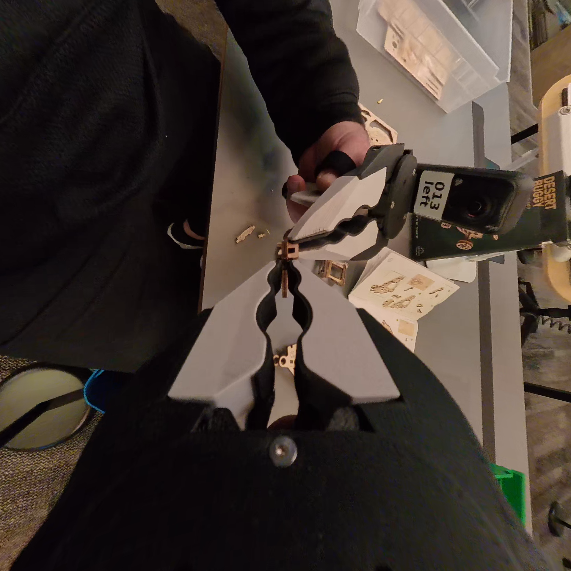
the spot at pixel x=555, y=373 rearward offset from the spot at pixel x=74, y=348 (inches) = 76.7
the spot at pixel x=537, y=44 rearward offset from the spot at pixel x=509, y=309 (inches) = 73.5
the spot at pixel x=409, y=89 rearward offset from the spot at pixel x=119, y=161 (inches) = 11.1
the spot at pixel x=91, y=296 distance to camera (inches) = 10.3
